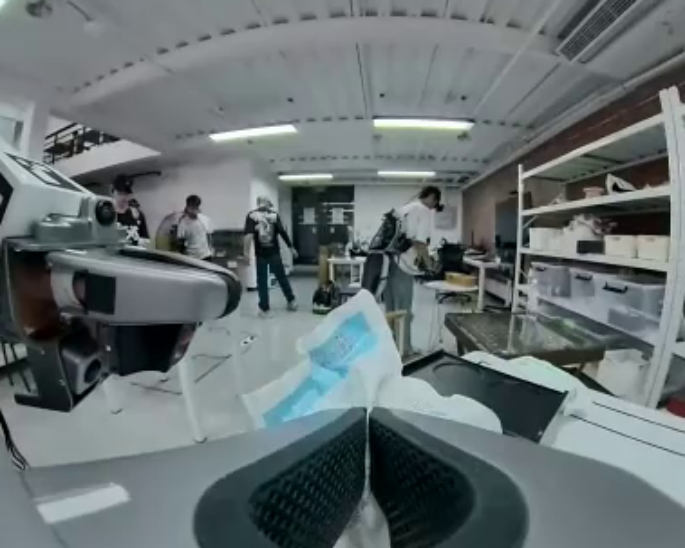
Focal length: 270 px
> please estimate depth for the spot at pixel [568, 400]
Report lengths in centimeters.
35.6
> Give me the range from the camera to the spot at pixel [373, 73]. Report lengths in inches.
100.7
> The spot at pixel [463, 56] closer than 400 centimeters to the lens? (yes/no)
yes
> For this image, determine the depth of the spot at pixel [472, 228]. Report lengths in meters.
5.591
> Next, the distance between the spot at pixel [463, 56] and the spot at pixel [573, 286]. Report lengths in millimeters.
2417
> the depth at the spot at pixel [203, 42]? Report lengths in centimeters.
191.0
